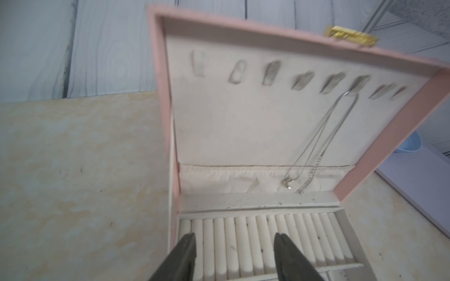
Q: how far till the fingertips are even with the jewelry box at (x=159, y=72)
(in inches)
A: about 1.7 in
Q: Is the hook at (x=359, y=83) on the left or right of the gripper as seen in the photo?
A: right
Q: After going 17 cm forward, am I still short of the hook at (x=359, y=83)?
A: no
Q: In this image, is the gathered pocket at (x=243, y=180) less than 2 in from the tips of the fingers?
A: no
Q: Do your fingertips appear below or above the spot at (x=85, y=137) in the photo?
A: below
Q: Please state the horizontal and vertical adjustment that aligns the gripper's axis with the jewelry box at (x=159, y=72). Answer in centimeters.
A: 4.3 cm to the left, then 8.3 cm up
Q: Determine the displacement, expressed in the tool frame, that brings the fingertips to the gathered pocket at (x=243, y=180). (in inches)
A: 0.7 in to the right, then 1.4 in down, then 3.8 in forward
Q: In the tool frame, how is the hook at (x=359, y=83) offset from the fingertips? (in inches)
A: 4.2 in to the right, then 2.9 in up, then 3.0 in forward
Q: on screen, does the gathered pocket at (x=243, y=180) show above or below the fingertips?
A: above
